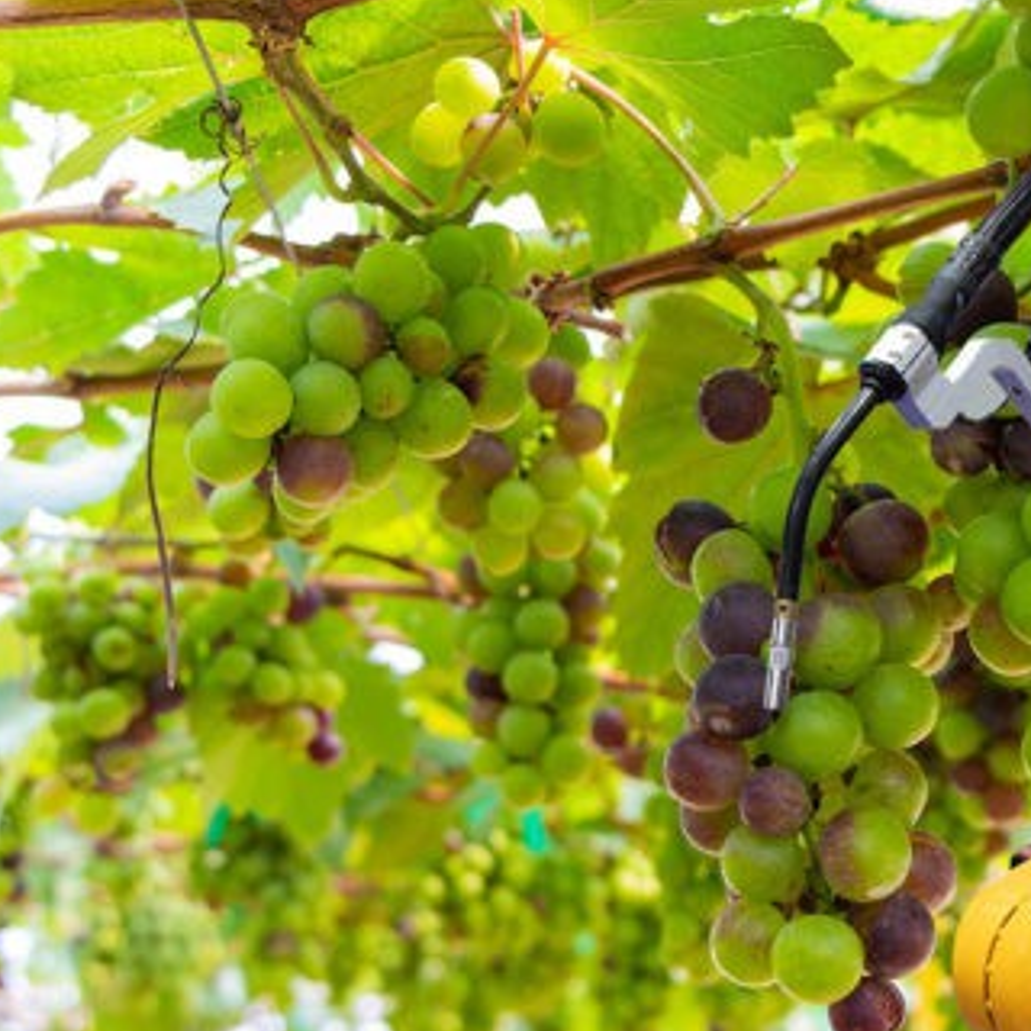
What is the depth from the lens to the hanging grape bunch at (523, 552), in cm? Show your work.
Edge pixels: (532, 367), (549, 796)
Real size parallel to the image plane ≈ 34.9 cm
Size in the image = √((549 − 532)² + (796 − 367)²) = 429 px
Focal length ≈ 1630 px
Depth = focal length × real size ÷ size in the image = 1630 × 34.9 ÷ 429 = 132.6 cm
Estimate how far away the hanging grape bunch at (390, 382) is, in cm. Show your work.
Edge pixels: (185, 458), (543, 315)
Real size parallel to the image plane ≈ 17.4 cm
Size in the image = √((543 − 185)² + (458 − 315)²) = 386 px
Depth = focal length × real size ÷ size in the image = 1630 × 17.4 ÷ 386 = 73.5 cm
